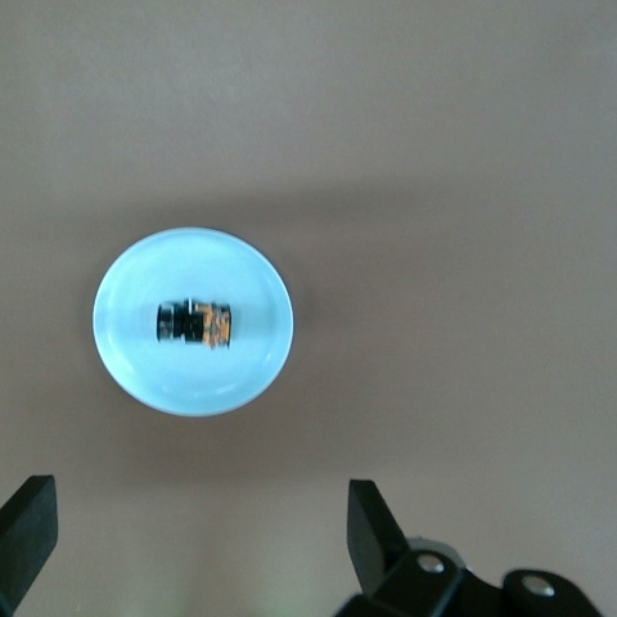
Should the TCP slide left or right to align with the blue plate at <180, 378>?
a. left b. right
a. left

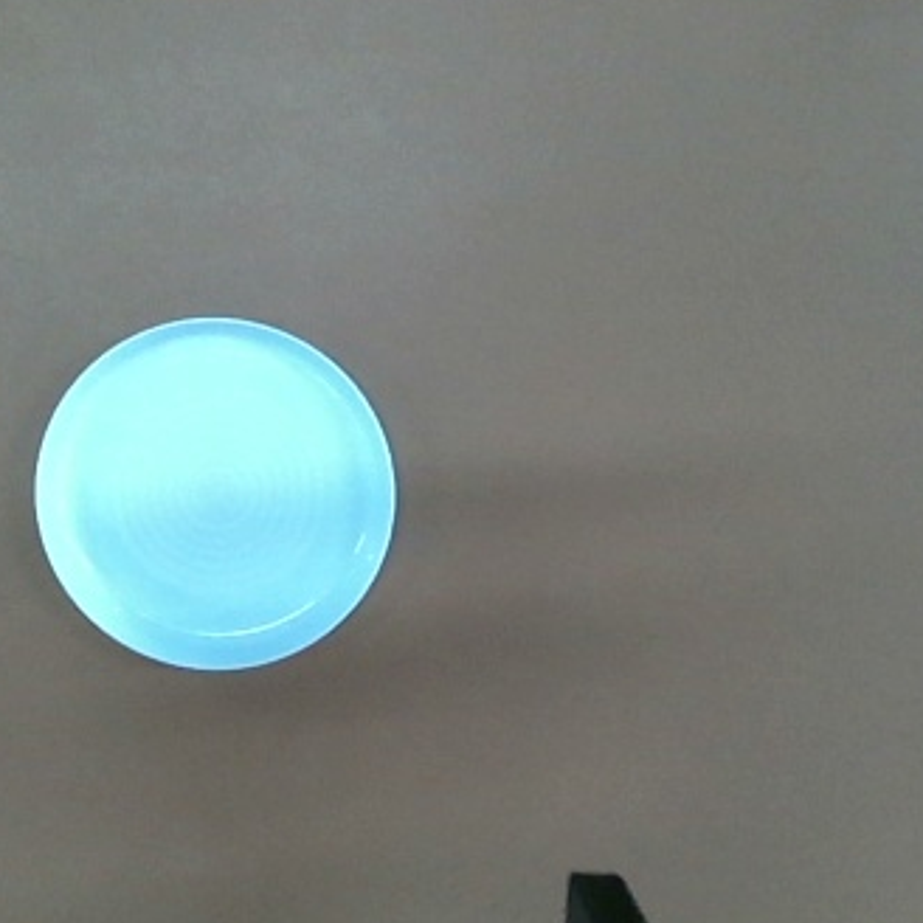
Should the TCP slide left or right to align with the blue plate at <215, 468>?
a. left b. right
a. left

